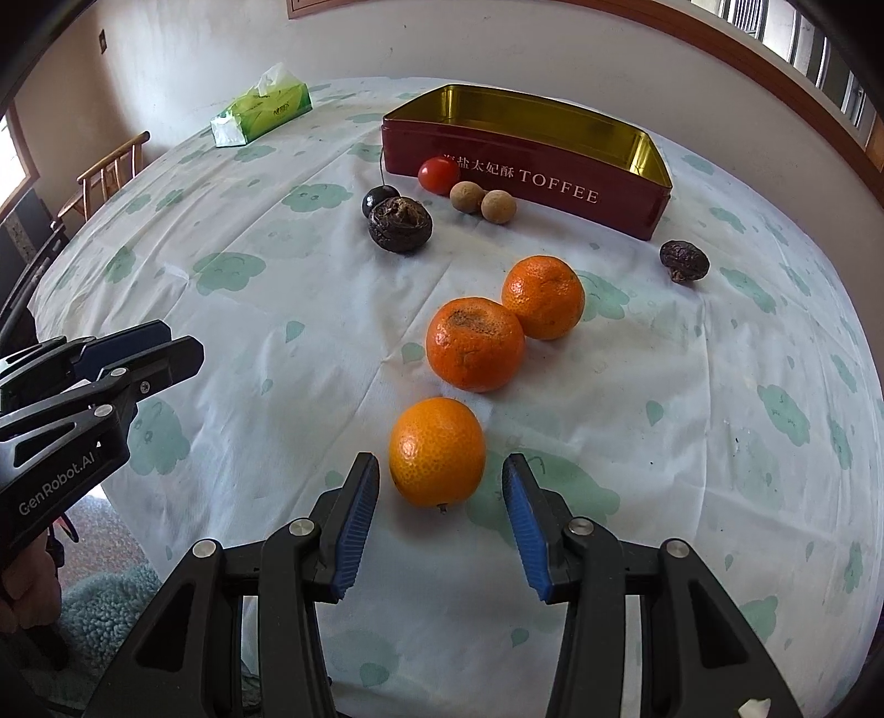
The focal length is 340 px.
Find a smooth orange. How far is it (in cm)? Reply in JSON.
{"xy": [474, 337], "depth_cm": 13.1}
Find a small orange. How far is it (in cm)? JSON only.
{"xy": [437, 442], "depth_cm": 10.7}
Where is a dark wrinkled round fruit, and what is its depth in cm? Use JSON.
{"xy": [400, 225], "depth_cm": 18.1}
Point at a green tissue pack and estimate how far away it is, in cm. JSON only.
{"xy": [241, 118], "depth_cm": 29.8}
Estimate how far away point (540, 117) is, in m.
0.290
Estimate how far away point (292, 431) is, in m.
0.141
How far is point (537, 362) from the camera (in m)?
0.161
